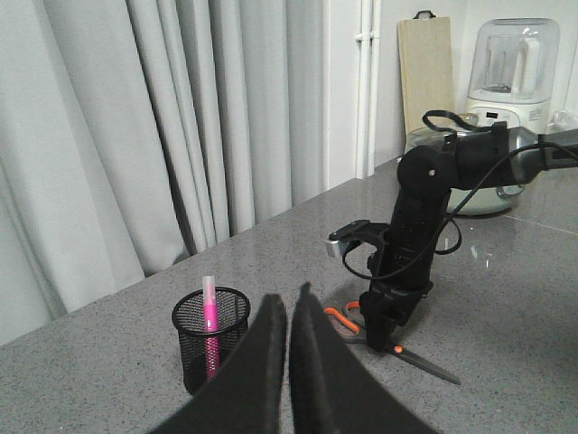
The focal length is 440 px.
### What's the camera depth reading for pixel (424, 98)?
~124.0cm

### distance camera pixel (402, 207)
~49.7cm

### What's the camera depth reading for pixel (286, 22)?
~87.3cm

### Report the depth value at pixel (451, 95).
~135.8cm

